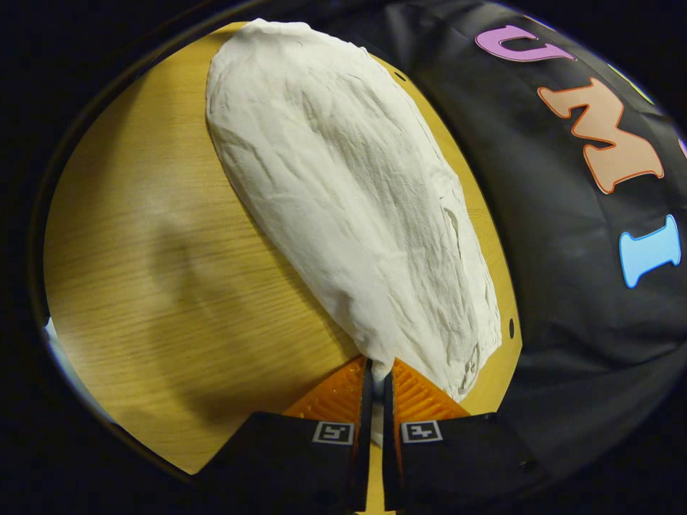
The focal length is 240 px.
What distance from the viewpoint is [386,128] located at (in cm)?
16.7

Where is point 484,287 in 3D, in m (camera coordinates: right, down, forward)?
(0.231, 0.055, 0.322)

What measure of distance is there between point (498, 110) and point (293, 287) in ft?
2.418

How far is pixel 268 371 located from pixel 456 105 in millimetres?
824

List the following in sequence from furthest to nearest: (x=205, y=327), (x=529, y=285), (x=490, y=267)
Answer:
(x=529, y=285) > (x=490, y=267) > (x=205, y=327)

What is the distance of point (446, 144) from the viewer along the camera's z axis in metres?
0.482

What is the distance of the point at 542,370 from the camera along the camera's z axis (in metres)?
0.439

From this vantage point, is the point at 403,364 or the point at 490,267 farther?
the point at 490,267

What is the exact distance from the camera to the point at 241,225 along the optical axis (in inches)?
4.30

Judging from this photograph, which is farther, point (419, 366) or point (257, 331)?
point (419, 366)

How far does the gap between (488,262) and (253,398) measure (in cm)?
46.3

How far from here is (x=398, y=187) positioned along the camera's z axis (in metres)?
0.168

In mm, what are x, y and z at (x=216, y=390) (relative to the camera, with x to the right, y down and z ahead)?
(-64, 70, 79)

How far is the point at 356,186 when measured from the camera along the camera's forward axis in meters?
0.162

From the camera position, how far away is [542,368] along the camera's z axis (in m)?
0.441

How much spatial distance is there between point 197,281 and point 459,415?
13.5 cm

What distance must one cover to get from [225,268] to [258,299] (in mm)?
24

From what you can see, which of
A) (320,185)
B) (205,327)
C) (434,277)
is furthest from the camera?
(434,277)

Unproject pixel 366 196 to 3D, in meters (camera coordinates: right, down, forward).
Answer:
(0.016, -0.052, 0.165)

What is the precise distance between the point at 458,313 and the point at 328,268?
13.5 cm

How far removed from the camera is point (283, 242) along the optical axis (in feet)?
0.389

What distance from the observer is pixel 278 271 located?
0.384 ft

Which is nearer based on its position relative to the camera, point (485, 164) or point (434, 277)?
point (434, 277)
